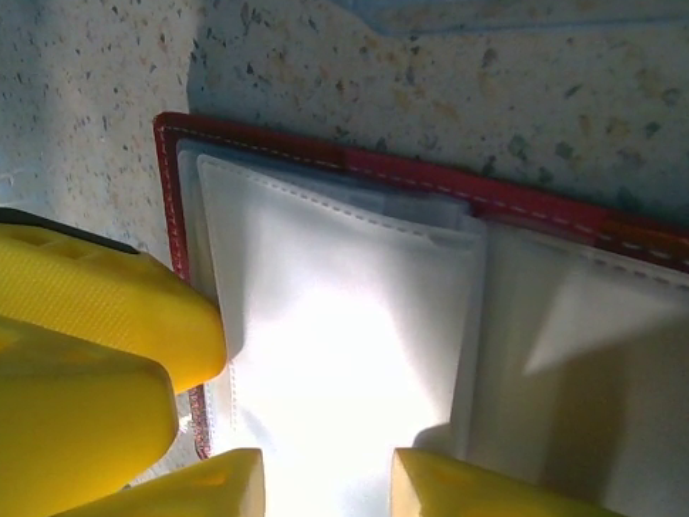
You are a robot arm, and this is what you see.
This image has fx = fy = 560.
**Question:** How far do you reckon the surface at [433, 19] is from the surface at [394, 247]?
**Answer:** 3.2 cm

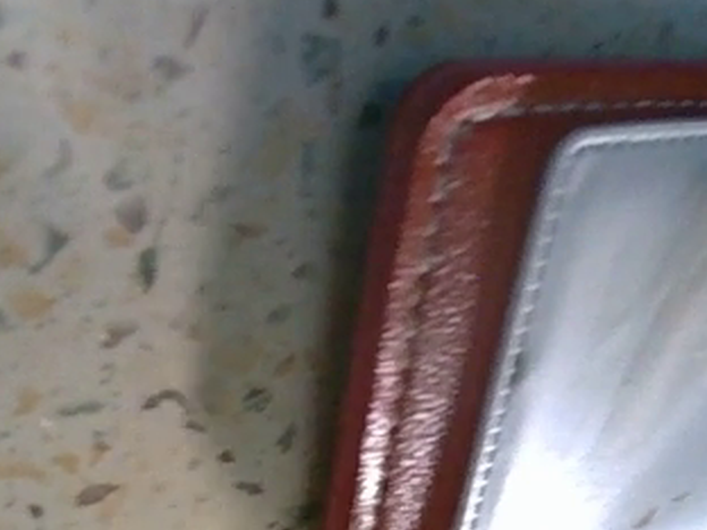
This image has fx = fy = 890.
**Question:** How far do you reckon the surface at [159, 318] is from the surface at [581, 161]?
**Answer:** 3.3 cm

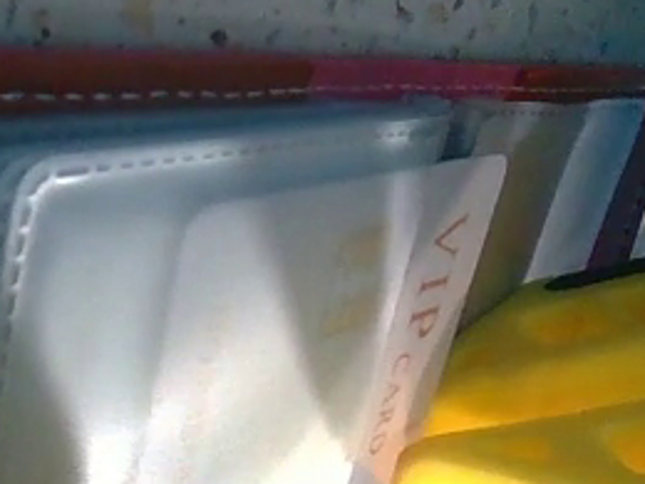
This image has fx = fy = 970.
**Question:** How far do you reckon the surface at [122, 212] is from the surface at [415, 209]?
**Answer:** 4.2 cm

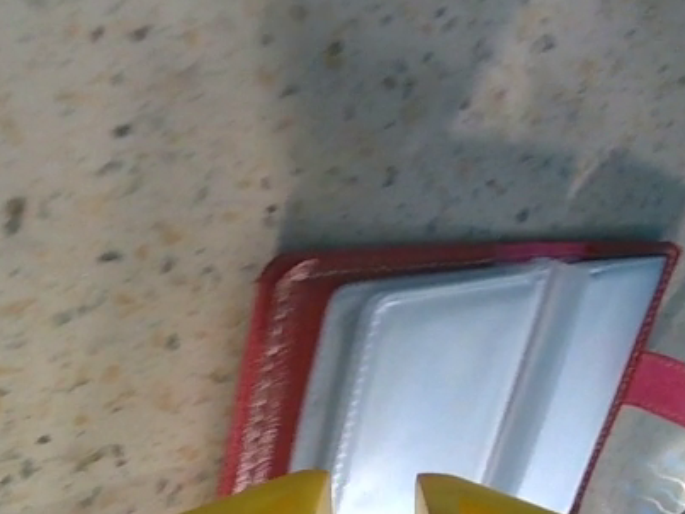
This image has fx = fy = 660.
**Question:** How far do you reckon the surface at [169, 68] is from the surface at [673, 254]?
**Answer:** 17.2 cm

